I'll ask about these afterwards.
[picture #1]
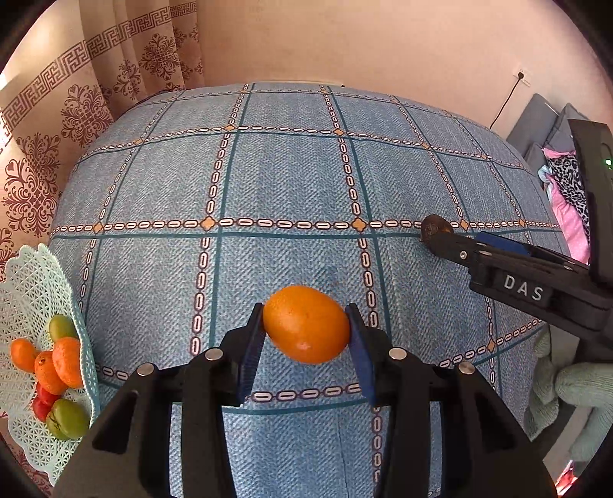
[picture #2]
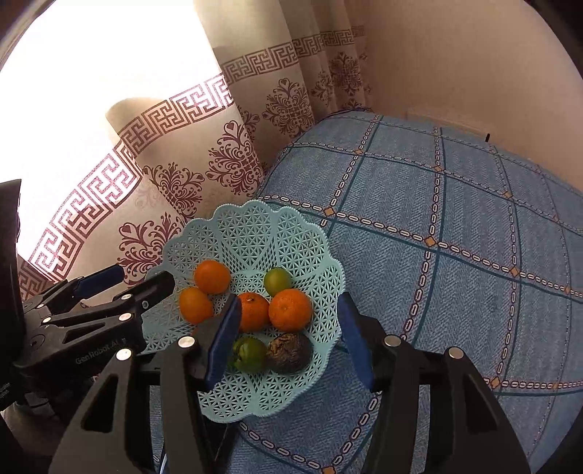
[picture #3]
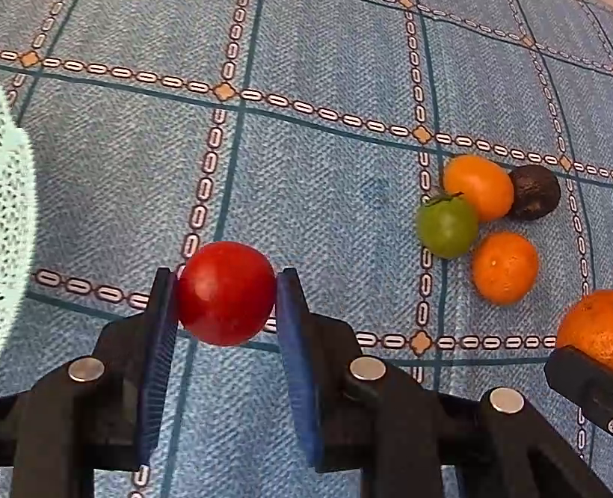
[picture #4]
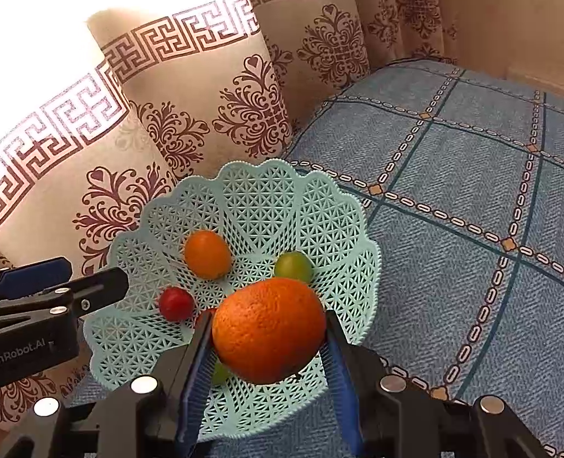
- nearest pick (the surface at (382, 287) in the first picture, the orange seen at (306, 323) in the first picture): the orange seen at (306, 323) in the first picture
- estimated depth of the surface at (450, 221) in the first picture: 212mm
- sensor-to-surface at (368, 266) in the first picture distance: 183mm
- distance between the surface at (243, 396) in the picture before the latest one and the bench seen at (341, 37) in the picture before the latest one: 237mm
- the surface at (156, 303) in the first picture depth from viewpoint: 150mm
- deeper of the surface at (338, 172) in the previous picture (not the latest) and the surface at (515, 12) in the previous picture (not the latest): the surface at (515, 12) in the previous picture (not the latest)
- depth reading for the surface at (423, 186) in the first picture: 227mm
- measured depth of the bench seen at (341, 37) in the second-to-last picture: 294mm
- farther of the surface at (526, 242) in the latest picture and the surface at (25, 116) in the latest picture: the surface at (526, 242) in the latest picture
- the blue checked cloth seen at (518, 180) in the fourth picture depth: 252mm
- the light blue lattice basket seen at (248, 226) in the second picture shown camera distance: 251mm
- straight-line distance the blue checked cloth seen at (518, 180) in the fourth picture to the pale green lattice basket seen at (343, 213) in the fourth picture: 178mm
